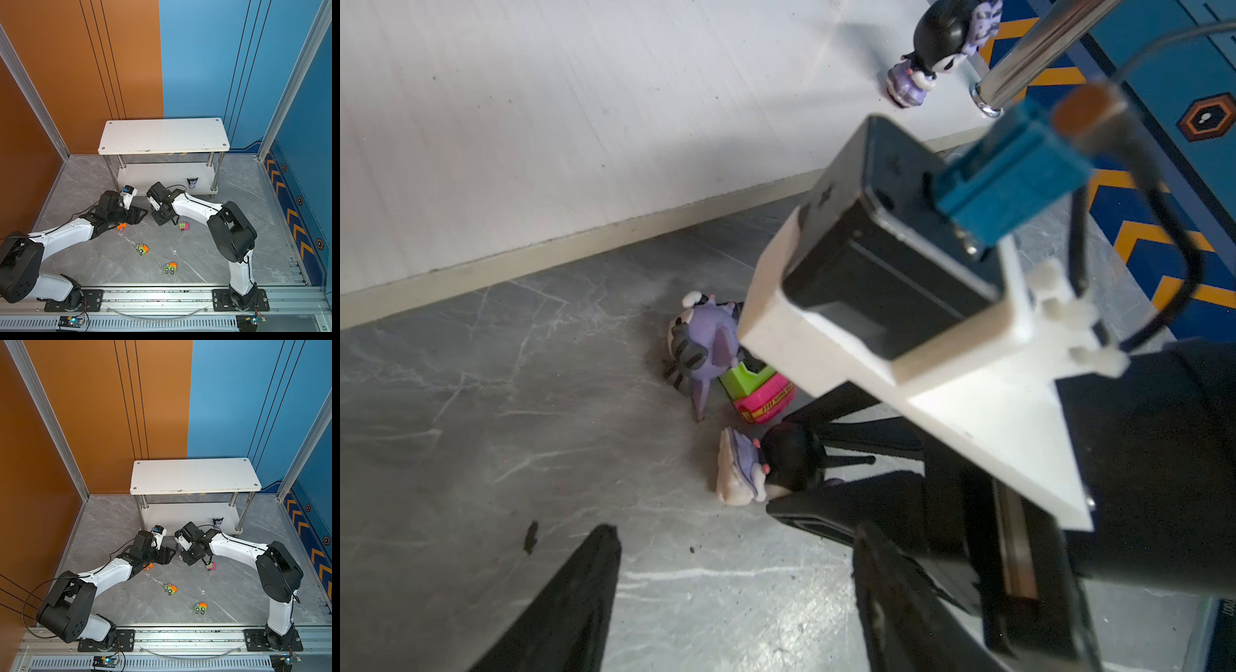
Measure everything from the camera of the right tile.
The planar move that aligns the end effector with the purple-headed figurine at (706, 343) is 1.1 centimeters left and 0.9 centimeters up.
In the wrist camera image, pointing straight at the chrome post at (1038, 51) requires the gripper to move up.
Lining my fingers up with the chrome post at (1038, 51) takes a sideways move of 21.0 centimeters right.
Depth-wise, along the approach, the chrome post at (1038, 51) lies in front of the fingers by 24.3 centimeters.
